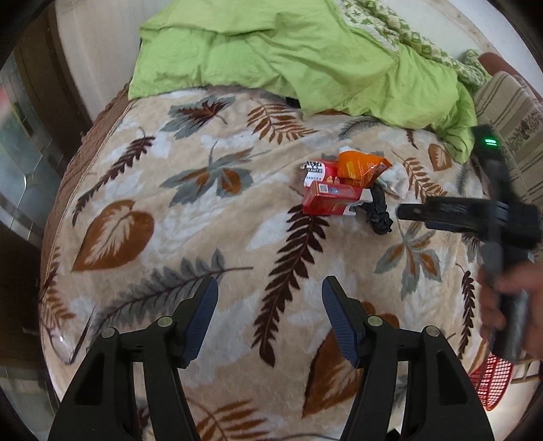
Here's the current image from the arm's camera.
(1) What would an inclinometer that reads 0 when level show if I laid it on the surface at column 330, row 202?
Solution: 86°
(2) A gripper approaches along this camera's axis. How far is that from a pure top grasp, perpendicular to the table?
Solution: 29°
